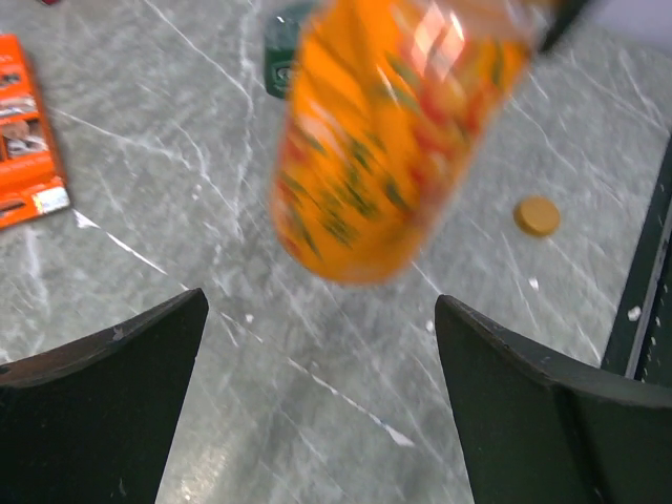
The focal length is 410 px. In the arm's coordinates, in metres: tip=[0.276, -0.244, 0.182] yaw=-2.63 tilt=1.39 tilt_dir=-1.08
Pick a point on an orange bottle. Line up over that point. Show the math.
Orange bottle: pixel (400, 81)
Going straight down, the gripper lands at: (304, 391)
Error right in the picture ≈ 0.012 m
Error up in the picture ≈ 0.016 m
Picture right, in the arm's axes = (cos(yaw), sin(yaw)) = (cos(-2.63), sin(-2.63)) = (-0.872, -0.490)
Picture up, in the arm's axes = (-sin(yaw), cos(yaw)) = (0.490, -0.872)
Move = error right * picture right + error up * picture up = 0.012 * (-0.872, -0.490) + 0.016 * (0.490, -0.872) = (-0.003, -0.020) m
Target = tip + move = (0.276, -0.244) + (-0.003, -0.020) = (0.273, -0.264) m
Distance to move = sqrt((-0.003)^2 + (-0.020)^2) = 0.02022 m
Lined up already (within 0.02 m)? 0.02022 >= 0.02, so no
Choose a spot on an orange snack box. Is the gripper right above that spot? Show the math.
Orange snack box: pixel (34, 191)
Going straight down, the gripper lands at: (304, 391)
Error right in the picture ≈ -0.227 m
Error up in the picture ≈ 0.143 m
Picture right, in the arm's axes = (cos(yaw), sin(yaw)) = (cos(-2.63), sin(-2.63)) = (-0.872, -0.490)
Picture up, in the arm's axes = (-sin(yaw), cos(yaw)) = (0.490, -0.872)
Move = error right * picture right + error up * picture up = -0.227 * (-0.872, -0.490) + 0.143 * (0.490, -0.872) = (0.268, -0.013) m
Target = tip + move = (0.276, -0.244) + (0.268, -0.013) = (0.544, -0.257) m
Distance to move = sqrt(0.268^2 + (-0.013)^2) = 0.268 m
Lined up (within 0.02 m)? 0.268 >= 0.02, so no
